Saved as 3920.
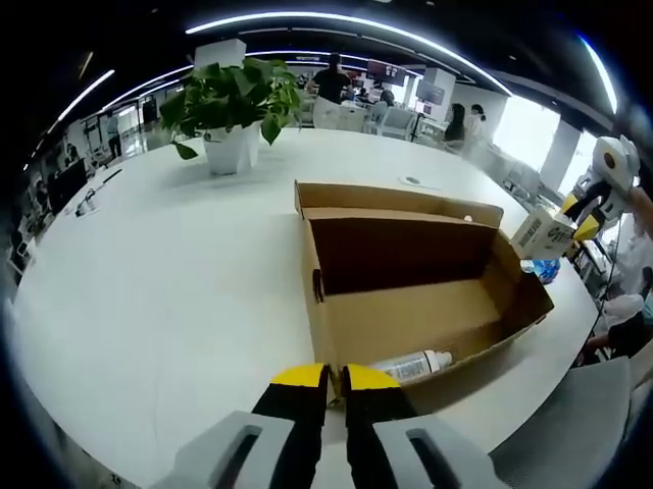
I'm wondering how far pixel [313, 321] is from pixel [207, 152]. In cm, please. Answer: 48.2 cm
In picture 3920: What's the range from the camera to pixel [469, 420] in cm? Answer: 15.6 cm
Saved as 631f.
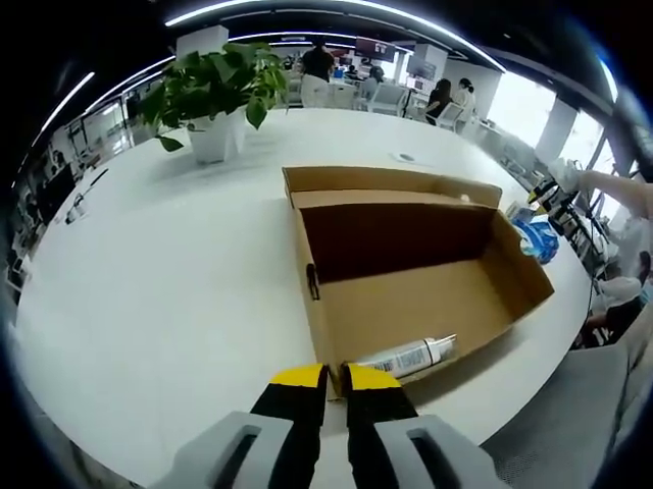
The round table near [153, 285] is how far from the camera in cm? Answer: 21.1 cm
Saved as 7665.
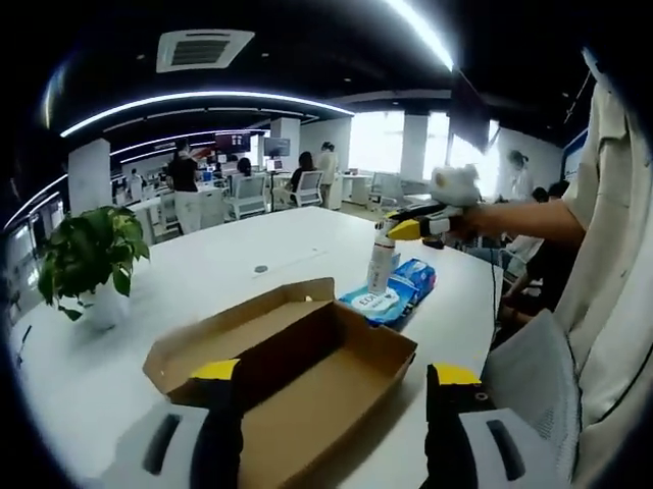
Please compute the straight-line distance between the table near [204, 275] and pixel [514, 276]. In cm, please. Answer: 201.9 cm
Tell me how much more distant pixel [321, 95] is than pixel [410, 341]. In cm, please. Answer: 349.3 cm
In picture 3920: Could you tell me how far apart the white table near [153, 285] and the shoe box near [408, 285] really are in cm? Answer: 35.5 cm
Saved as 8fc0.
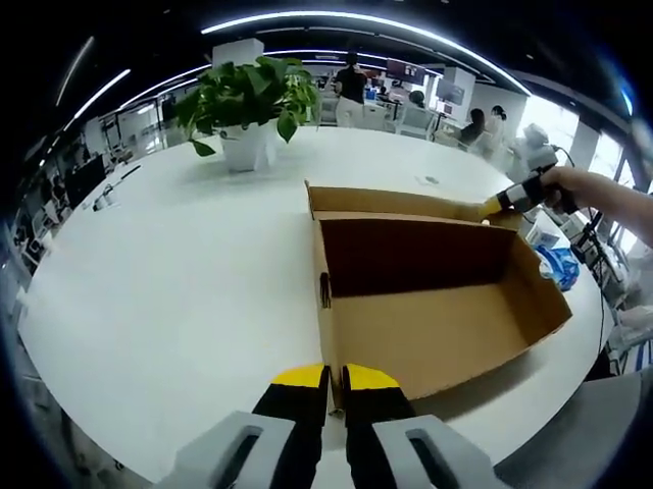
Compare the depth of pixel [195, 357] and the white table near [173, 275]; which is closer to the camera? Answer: Pixel [195, 357]
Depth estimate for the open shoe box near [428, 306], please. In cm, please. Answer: 22.8 cm
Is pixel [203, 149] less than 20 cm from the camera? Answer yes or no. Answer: No
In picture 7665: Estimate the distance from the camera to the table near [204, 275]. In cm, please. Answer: 55.4 cm
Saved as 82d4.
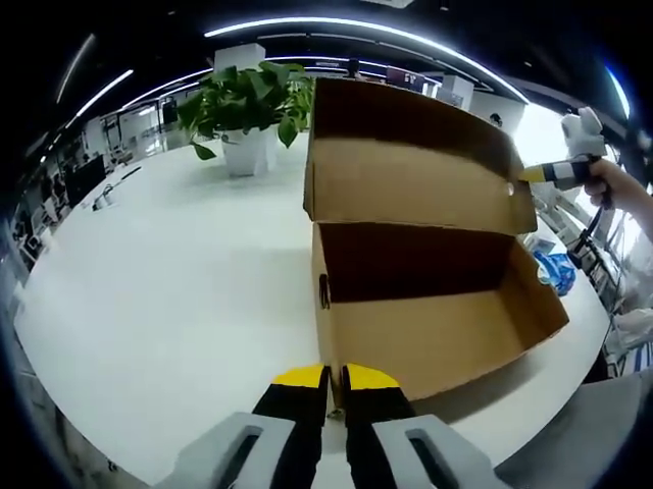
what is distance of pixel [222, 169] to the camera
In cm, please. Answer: 50.9 cm
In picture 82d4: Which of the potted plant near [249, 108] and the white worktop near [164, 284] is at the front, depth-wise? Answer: The white worktop
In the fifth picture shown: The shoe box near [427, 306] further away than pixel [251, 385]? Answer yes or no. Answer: Yes
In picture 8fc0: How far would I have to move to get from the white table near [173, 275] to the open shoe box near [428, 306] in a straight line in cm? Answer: 33.8 cm
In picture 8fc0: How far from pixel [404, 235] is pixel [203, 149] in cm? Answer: 54.1 cm
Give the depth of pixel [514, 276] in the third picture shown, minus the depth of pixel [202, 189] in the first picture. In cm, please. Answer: 93.2 cm
